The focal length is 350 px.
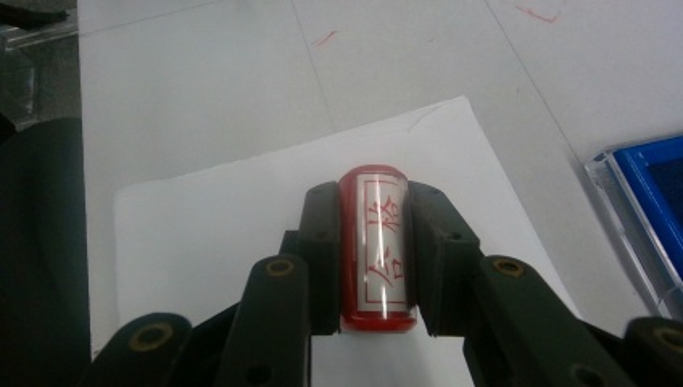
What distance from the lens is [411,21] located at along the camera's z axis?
0.555ft

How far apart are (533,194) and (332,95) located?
0.09m

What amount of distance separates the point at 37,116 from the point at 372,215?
3.989 feet

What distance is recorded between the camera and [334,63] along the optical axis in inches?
6.38

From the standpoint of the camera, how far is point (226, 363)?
0.157ft

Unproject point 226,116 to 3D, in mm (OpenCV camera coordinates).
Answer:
(-50, -33, 154)

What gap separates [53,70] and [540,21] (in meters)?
1.26

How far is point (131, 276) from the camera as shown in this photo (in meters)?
0.13

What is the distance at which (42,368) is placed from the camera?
7.51 inches

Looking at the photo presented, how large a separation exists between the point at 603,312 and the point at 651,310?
1.6 centimetres

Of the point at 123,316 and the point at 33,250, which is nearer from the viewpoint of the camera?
the point at 123,316

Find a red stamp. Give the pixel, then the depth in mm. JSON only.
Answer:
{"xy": [379, 249], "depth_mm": 85}

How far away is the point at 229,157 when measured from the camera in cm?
14.7

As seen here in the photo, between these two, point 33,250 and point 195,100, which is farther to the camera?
point 33,250

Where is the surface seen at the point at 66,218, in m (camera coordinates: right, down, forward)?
(-0.177, 0.017, 0.224)

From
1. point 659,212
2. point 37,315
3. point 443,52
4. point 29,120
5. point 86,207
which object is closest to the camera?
point 659,212

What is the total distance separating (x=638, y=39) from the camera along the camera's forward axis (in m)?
0.16

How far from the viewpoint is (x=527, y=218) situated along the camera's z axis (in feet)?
0.44
